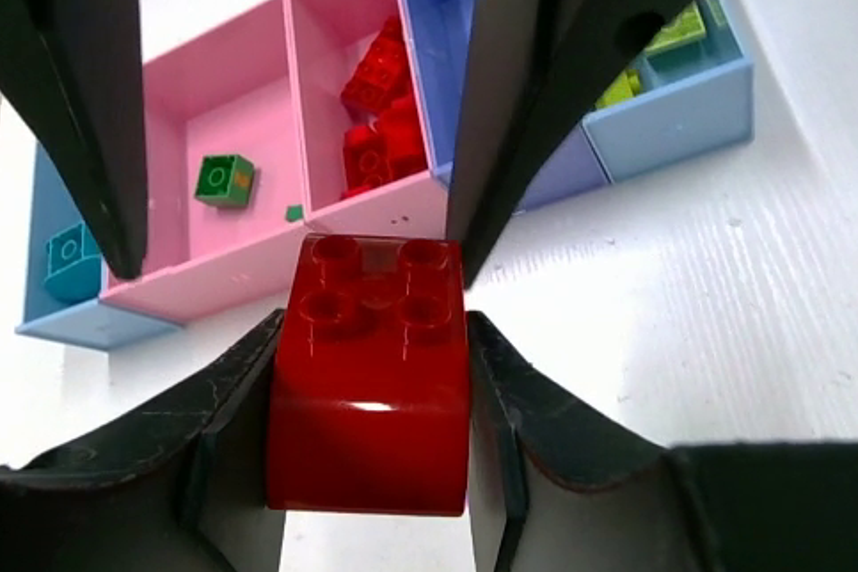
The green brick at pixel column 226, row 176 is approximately 4 centimeters in width.
